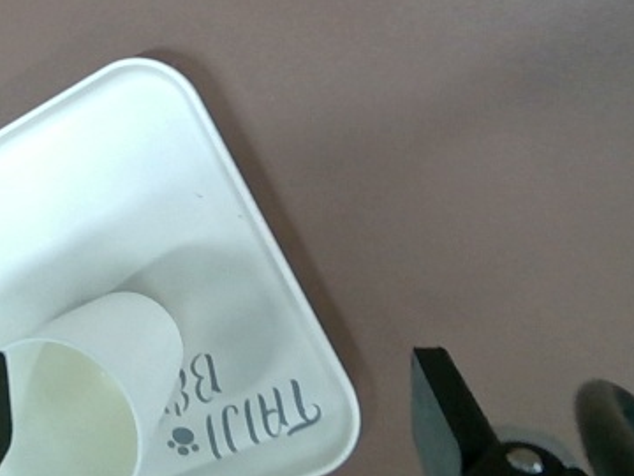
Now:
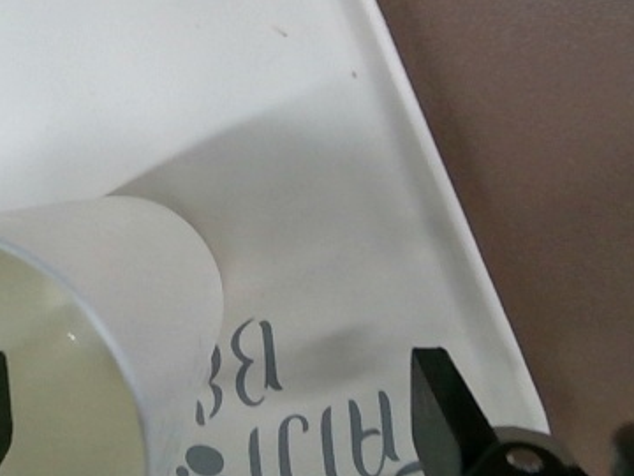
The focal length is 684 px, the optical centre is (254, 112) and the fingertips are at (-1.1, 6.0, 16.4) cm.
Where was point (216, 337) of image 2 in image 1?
[180, 365]
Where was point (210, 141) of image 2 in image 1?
[166, 257]
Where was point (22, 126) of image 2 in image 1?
[56, 252]
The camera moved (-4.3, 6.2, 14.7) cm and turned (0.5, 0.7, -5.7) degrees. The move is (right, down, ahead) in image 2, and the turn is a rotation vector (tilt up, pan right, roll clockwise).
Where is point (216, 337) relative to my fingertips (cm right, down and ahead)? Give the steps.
Same point in image 1: (180, 365)
Lens distortion: small
With the camera's turn undone = (180, 365) rotated by (-0.5, -0.7, 5.7) degrees = (146, 363)
Shift in x = 146 − 216 = -70 px
Pixels from centre = 146 − 254 = -108 px
Depth = (focal length × move right − pixels from centre × move ahead) ÷ shift = (684 × (-4.3) − (-108) × 14.7) ÷ (-70) = (-2941.2 − (-1587.6)) ÷ (-70) = -1353.6 ÷ (-70) = 19.3 cm
Right of the camera = (x − centre x) × depth ÷ focal length = (216 − 254) × 19.3 ÷ 684 = -1.1 cm
Down from the camera = (y − centre y) × depth ÷ focal length = (337 − 112) × 19.3 ÷ 684 = 6.3 cm
From the fingertips = (right, down, depth) − fingertips = (-1.1, 6.3, 19.3) − (-1.1, 6.0, 16.4) = (0.0, 0.3, 2.9) cm
Between the fingers? no
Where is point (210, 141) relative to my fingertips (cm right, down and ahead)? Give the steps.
Same point in image 1: (166, 257)
Lens distortion: small
With the camera's turn undone = (166, 257) rotated by (-0.5, -0.7, 5.7) degrees = (143, 254)
Shift in y = 254 − 141 = 113 px
Pixels from centre = 254 − 112 = 142 px
Depth = (focal length × move down − pixels from centre × move ahead) ÷ shift = (684 × 6.2 − 142 × 14.7) ÷ 113 = (4240.8 − 2087.4) ÷ 113 = 2153.4 ÷ 113 = 19.1 cm
Right of the camera = (x − centre x) × depth ÷ focal length = (210 − 254) × 19.1 ÷ 684 = -1.2 cm
Down from the camera = (y − centre y) × depth ÷ focal length = (141 − 112) × 19.1 ÷ 684 = 0.8 cm
From the fingertips = (right, down, depth) − fingertips = (-1.2, 0.8, 19.1) − (-1.1, 6.0, 16.4) = (-0.1, -5.2, 2.7) cm
Between the fingers? no
